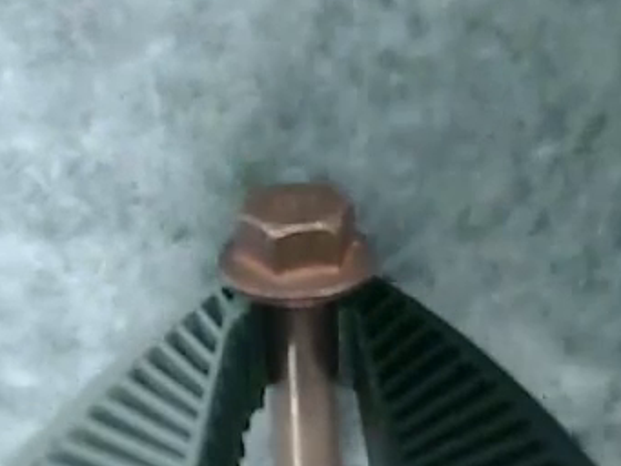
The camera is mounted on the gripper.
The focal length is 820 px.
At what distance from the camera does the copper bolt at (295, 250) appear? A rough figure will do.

11 cm

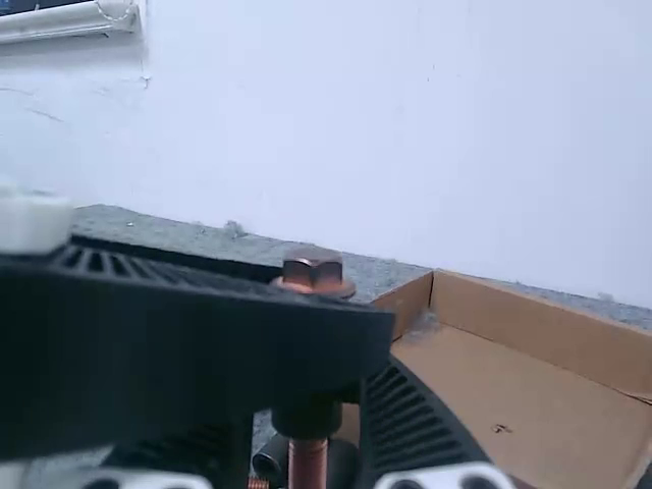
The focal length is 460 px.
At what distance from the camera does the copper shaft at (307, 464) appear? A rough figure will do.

12 cm

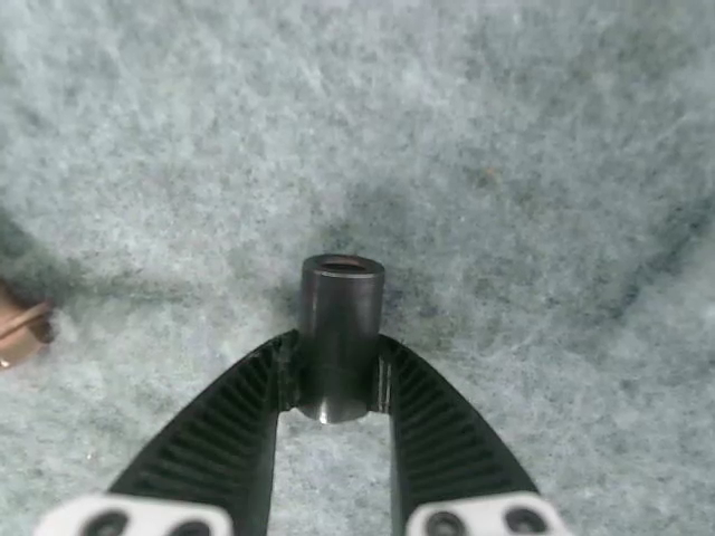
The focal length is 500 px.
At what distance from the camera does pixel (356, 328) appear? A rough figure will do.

11 cm

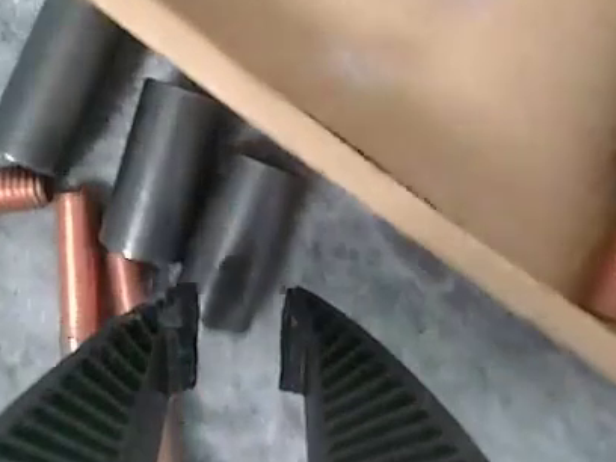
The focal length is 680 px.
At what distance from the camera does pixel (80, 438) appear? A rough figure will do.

9 cm

